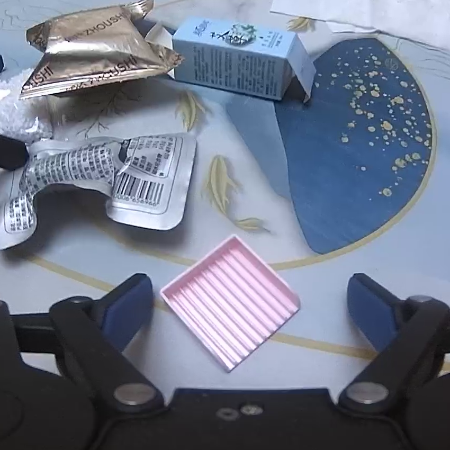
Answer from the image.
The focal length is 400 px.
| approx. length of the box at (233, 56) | 3.5 inches. |
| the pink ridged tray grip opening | 1.7 inches. |
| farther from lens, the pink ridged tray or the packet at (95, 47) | The packet. |
